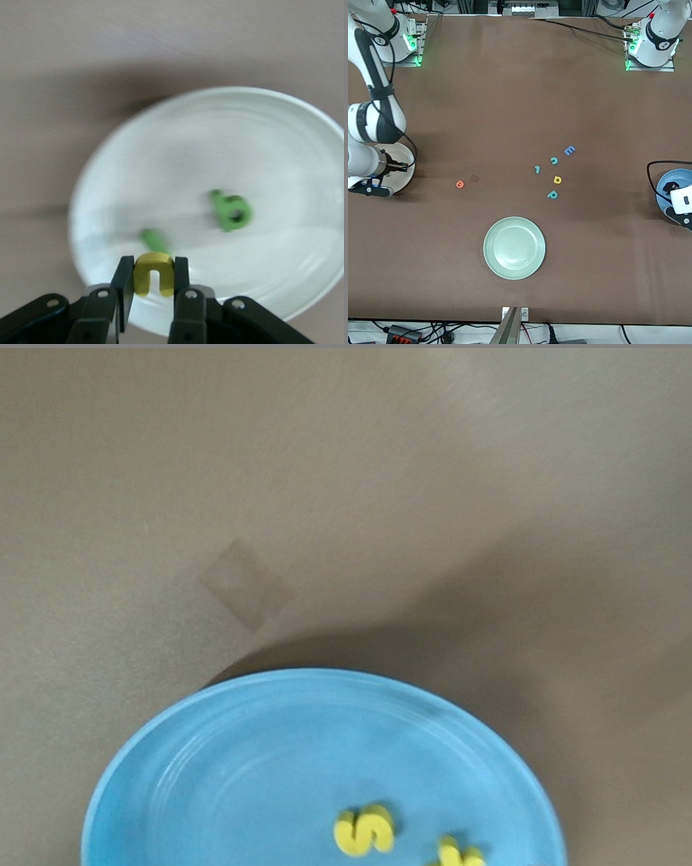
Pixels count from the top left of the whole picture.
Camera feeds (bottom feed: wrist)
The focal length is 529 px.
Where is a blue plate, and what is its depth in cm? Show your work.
Position in the image: (238, 768)
Edge pixels: (83, 835), (560, 835)
Span in pixels = 560 - 83 = 477 px
Physical span ≈ 18.8 cm
Distance from the camera = focal length × physical span / span in pixels = 529 × 18.8 / 477 = 20.8 cm
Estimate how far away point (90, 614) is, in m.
0.20
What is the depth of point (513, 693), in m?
0.21
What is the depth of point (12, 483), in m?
0.19
